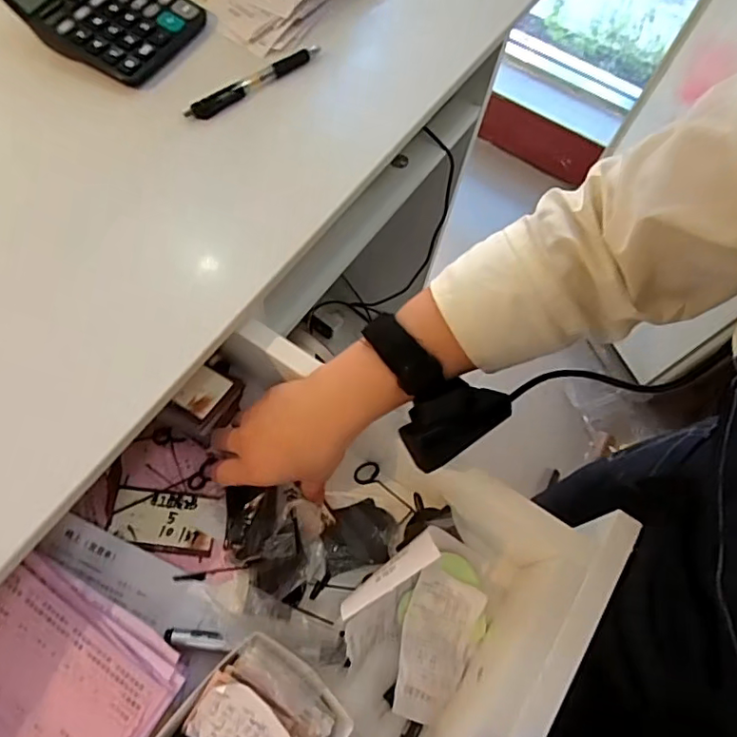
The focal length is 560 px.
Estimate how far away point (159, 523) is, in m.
0.457
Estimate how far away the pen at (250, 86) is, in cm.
49.7
